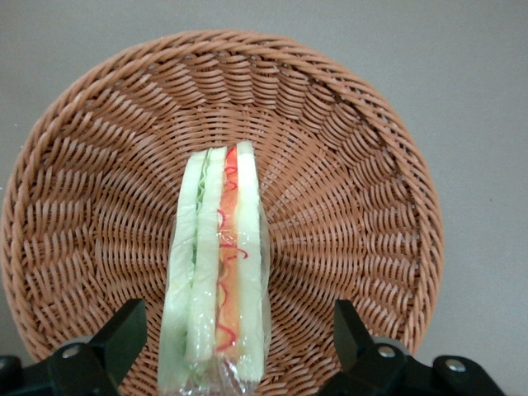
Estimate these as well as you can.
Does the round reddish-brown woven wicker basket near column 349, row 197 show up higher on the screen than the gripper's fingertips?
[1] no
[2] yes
[2]
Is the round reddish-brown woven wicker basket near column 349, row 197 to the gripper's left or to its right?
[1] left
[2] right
[2]
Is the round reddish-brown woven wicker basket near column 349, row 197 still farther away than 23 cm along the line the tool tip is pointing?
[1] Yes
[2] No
[2]
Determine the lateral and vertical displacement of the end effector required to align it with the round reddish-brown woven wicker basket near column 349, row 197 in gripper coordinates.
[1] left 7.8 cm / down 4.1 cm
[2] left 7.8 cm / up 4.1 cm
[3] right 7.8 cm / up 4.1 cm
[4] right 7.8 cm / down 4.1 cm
[3]
